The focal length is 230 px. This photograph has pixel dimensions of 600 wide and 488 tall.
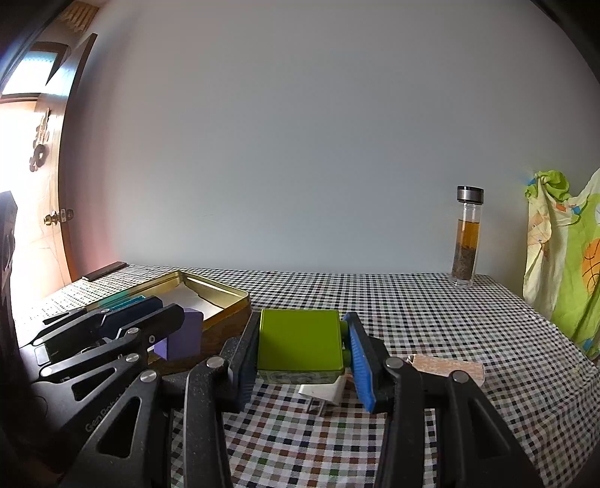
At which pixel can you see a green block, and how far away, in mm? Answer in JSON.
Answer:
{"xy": [300, 344], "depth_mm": 96}

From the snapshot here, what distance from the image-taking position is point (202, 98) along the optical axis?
457mm

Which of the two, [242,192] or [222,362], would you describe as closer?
[222,362]

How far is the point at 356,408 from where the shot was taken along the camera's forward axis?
0.583ft

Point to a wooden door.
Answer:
[41,180]

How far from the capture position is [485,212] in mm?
435

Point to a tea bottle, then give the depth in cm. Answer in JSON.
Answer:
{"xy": [467, 237], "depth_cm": 39.8}

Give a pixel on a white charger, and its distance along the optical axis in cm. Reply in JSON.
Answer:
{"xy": [324, 390], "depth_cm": 17.3}

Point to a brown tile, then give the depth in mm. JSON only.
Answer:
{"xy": [446, 366], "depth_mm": 165}

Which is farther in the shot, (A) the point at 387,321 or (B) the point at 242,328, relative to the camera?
(A) the point at 387,321

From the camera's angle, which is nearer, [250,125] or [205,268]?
[250,125]

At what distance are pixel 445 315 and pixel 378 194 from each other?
0.924 ft

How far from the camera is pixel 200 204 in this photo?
1.757 feet

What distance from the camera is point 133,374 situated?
67 mm

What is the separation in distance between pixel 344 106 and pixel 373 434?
0.554 metres

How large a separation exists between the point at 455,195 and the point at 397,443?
1.796 feet

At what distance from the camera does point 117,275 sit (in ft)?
1.666

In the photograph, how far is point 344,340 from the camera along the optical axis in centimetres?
10.4

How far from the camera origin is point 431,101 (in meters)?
0.385

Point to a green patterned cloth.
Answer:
(566,259)

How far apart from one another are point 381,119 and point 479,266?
432mm

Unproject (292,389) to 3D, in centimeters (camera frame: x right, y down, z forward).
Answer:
(-1.2, 13.1, 20.5)

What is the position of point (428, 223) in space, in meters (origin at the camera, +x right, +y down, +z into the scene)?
(0.280, -0.078, 0.468)
